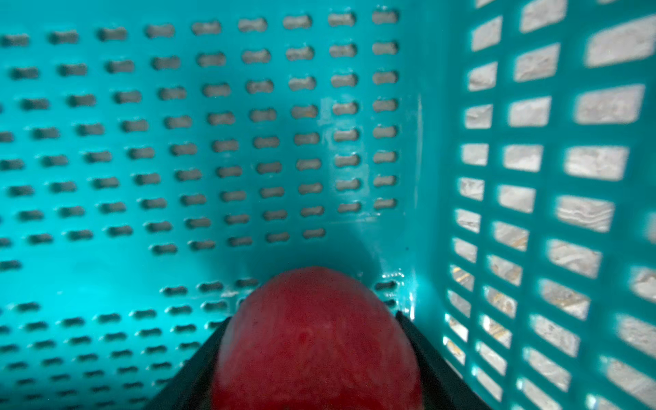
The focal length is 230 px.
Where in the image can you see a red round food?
(316, 354)

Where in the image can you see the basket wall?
(532, 213)

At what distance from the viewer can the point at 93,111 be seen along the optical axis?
0.081m

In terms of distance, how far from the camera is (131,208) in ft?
0.295

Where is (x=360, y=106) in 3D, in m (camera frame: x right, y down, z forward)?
(0.017, -0.032, 0.086)

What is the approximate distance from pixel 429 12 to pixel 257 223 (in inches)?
3.75

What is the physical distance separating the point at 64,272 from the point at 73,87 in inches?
2.73

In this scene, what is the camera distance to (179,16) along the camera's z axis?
76 millimetres

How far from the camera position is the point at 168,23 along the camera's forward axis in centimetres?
7.6

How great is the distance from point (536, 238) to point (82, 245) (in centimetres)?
15.6

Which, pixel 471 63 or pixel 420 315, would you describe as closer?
pixel 471 63

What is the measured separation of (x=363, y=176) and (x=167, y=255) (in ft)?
0.283

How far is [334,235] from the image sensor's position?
0.098 metres

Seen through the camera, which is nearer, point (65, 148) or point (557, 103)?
point (557, 103)

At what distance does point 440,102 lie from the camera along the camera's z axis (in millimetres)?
82

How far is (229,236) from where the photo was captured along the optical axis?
95 millimetres

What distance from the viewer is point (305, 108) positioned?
0.282 feet

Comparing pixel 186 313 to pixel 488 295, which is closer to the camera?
pixel 488 295

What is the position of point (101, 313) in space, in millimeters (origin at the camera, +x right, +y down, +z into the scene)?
(-93, 47, 100)
